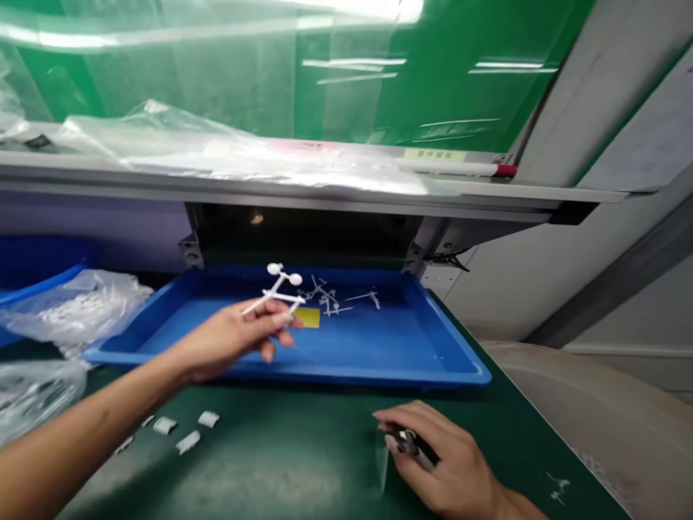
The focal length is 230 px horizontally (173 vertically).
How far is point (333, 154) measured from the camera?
1.202 feet

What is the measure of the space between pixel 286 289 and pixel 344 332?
0.208m

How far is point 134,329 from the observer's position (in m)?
0.332

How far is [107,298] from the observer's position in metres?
0.289

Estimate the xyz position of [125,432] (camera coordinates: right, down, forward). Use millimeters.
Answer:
(-189, 195, 171)

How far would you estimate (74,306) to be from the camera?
12.70 inches

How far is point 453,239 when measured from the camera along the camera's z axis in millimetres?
582

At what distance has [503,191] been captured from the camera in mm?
303

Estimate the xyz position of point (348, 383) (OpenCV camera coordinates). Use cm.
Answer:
(0.0, 25.7, 36.3)

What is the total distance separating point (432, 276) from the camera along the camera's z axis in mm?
604

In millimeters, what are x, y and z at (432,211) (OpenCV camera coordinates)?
(102, -79, 298)

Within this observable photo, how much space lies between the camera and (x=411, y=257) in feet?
1.705

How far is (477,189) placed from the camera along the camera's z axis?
0.972ft
